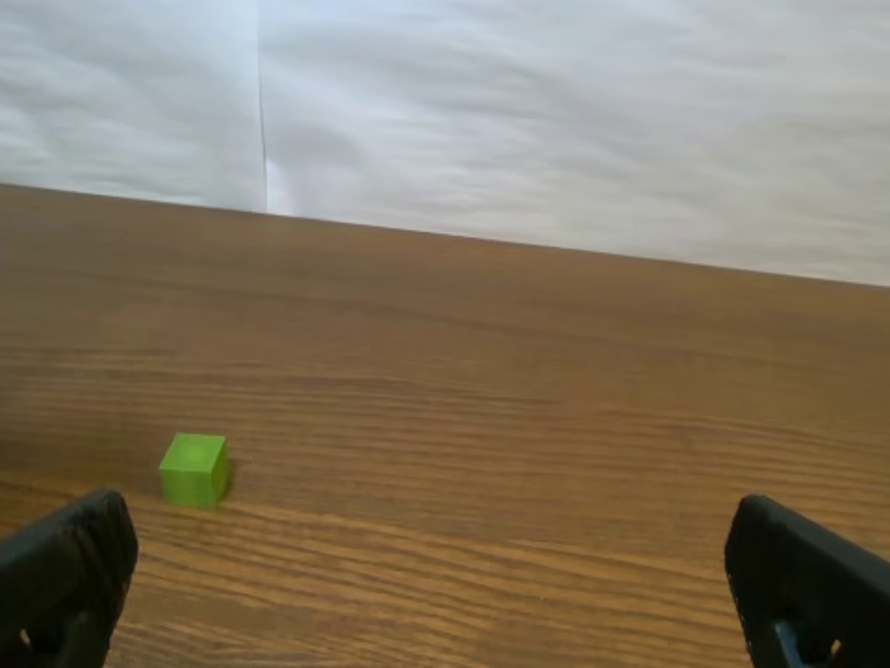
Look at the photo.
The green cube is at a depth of 0.305m.
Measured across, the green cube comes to 0.033m.
